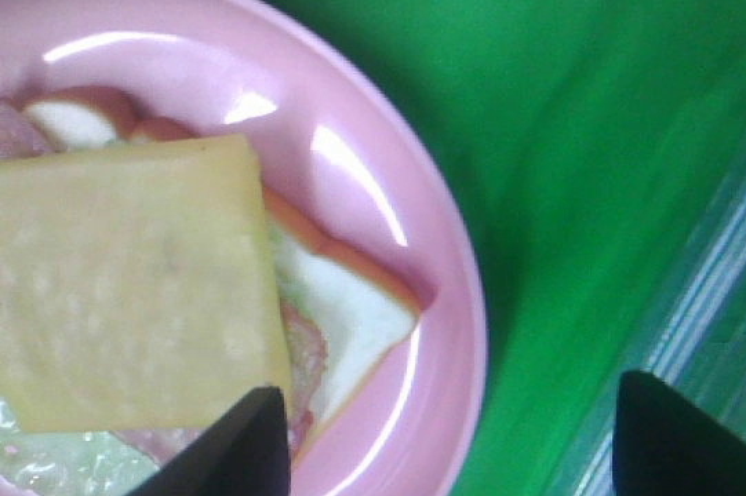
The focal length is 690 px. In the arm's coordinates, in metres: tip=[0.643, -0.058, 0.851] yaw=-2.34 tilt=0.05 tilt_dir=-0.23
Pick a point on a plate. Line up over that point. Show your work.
Plate: at (210, 58)
Spot straight below the gripper: (443, 267)
Gap right in the image ≈ -0.068 m
Gap up in the image ≈ 0.057 m
Image right, in the arm's axes = (cos(yaw), sin(yaw)) = (cos(-2.34), sin(-2.34)) = (-0.696, -0.718)
Image up, in the arm's axes = (-sin(yaw), cos(yaw)) = (0.718, -0.696)
Move = gap right × image right + gap up × image up = -0.068 × (-0.696, -0.718) + 0.057 × (0.718, -0.696) = (0.088, 0.009) m
Goal = tip + move = (0.643, -0.058) + (0.088, 0.009) = (0.731, -0.049) m
Length of the move = √(0.088² + 0.009²) = 0.088 m
Already lined up (within 0.02 m)? 0.088 ≥ 0.02, so no
